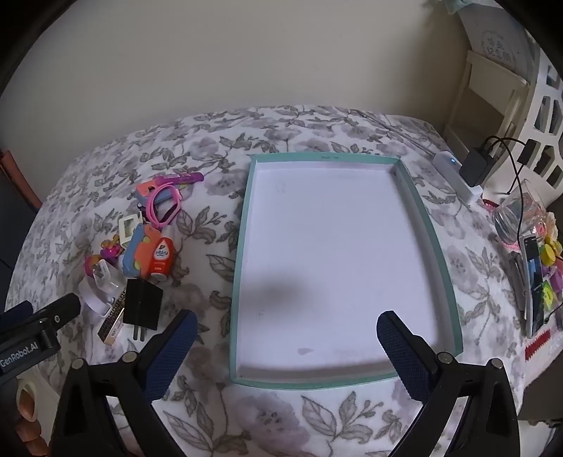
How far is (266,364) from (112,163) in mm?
595

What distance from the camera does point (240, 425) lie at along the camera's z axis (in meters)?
0.155

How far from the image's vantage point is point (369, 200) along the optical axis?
286 mm

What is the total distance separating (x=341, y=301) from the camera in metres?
0.217

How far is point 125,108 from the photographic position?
42.3 cm

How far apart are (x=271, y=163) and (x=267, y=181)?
0.031m

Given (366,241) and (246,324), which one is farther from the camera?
(366,241)

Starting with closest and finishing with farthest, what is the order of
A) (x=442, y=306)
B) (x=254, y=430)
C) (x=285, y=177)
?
(x=254, y=430), (x=442, y=306), (x=285, y=177)

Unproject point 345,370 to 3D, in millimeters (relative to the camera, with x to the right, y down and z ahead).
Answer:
(58, 120, 181)

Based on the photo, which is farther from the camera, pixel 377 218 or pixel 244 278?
pixel 377 218

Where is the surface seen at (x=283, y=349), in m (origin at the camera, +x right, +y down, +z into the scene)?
(-0.002, 0.099, 0.196)

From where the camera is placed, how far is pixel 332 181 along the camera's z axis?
1.001 feet

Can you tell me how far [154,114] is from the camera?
0.461 metres

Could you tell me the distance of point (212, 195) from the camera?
308 millimetres

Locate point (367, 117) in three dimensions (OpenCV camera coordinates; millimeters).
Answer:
(198, -315, 427)

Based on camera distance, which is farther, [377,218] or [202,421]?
[377,218]

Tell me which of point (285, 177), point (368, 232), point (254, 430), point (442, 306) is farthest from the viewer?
point (285, 177)

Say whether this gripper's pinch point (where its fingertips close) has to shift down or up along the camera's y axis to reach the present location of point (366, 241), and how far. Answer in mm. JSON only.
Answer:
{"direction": "up", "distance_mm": 44}

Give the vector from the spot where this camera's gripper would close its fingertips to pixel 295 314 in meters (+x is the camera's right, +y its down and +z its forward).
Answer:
(0.009, 0.031, 0.084)

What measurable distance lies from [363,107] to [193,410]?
677 mm

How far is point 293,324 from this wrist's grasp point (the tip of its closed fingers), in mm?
89

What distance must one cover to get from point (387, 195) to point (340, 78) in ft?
1.165

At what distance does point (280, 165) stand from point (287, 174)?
0.018 m

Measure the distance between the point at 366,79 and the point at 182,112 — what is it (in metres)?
0.499

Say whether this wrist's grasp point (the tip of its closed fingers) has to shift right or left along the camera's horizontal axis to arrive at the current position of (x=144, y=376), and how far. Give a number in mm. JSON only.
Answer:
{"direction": "left", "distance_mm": 51}

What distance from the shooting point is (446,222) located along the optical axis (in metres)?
0.267

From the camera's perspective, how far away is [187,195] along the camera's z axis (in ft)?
1.023
